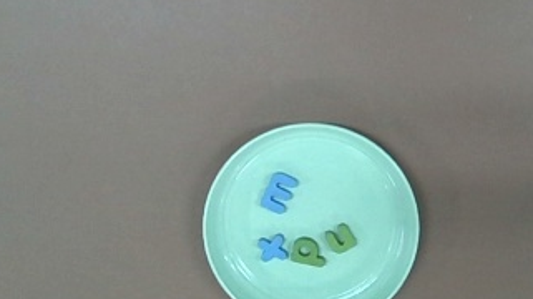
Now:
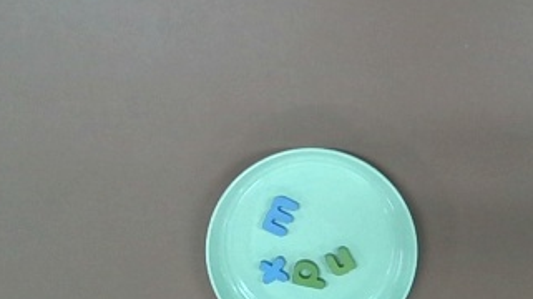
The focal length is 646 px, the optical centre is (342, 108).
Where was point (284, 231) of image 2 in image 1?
[283, 208]
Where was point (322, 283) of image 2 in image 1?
[322, 260]
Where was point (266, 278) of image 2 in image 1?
[265, 256]
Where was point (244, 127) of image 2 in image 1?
[241, 101]
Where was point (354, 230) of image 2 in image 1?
[354, 206]
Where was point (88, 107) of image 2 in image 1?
[81, 81]
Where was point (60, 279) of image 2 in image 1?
[55, 258]
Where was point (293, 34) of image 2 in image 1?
[290, 5]
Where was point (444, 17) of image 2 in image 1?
out of view
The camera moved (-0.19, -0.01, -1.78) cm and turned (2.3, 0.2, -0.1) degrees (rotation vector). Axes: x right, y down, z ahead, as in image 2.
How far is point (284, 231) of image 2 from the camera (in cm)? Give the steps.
In image 1: (283, 208)
Lens distortion: small
Without the rotation = (283, 208) rotated by (-2.3, -0.2, 0.1) degrees = (280, 235)
Disparity in x = 280 - 284 = -4 px, too small to triangulate
Depth ≈ 62.4 cm
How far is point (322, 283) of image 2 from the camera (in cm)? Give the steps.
In image 1: (322, 260)
Lens distortion: small
Without the rotation = (322, 260) rotated by (-2.3, -0.2, 0.1) degrees = (319, 288)
Disparity in y = 288 - 283 = 5 px, too small to triangulate
Depth ≈ 62.6 cm
